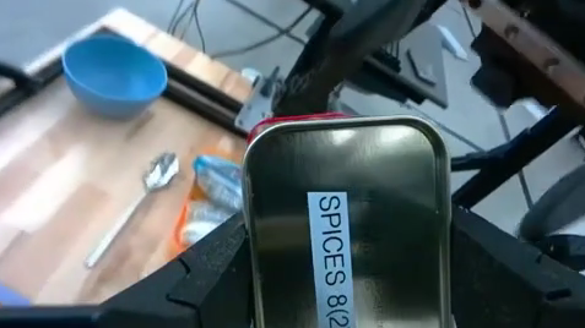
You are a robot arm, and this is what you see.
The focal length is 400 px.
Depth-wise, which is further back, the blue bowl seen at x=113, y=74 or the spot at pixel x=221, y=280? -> The blue bowl seen at x=113, y=74.
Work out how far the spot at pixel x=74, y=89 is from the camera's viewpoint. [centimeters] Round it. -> Roughly 58cm.
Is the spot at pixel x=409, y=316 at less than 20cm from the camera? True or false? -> True.
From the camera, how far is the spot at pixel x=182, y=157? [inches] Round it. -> Roughly 26in.
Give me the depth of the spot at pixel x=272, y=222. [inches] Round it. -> Roughly 3in.
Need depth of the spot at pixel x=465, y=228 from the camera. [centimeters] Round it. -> Roughly 9cm.
